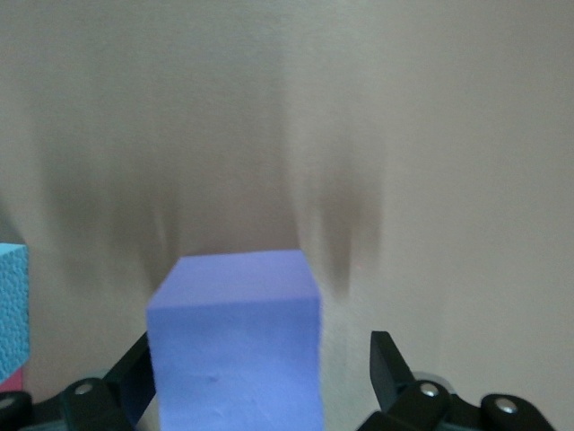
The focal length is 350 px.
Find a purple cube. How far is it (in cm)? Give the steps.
Position in the image: (235, 346)
Endpoints: (149, 344), (319, 340)
Apparent size = √((319 - 149)² + (344 - 340)²) = 170 px
Real size ≈ 5.5 cm
Distance = focal length · real size / apparent size = 350 · 5.5 / 170 = 11.3 cm
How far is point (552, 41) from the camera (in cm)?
16.9
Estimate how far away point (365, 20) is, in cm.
15.9
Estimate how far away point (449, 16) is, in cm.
16.2
